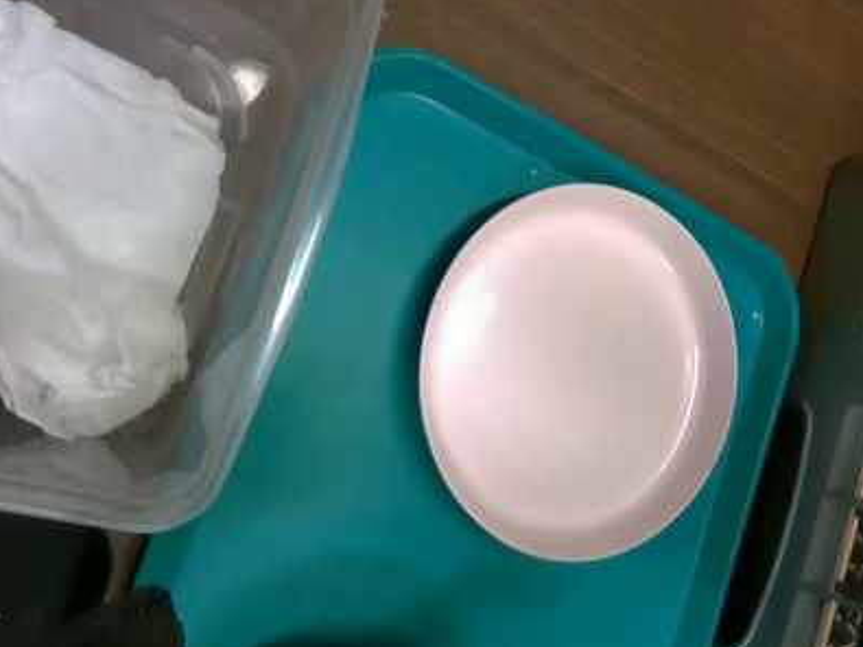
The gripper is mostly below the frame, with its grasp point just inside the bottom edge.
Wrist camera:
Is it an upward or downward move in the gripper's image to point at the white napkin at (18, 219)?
up
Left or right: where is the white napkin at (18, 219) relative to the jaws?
left
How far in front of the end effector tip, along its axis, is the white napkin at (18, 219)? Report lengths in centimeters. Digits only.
15.8
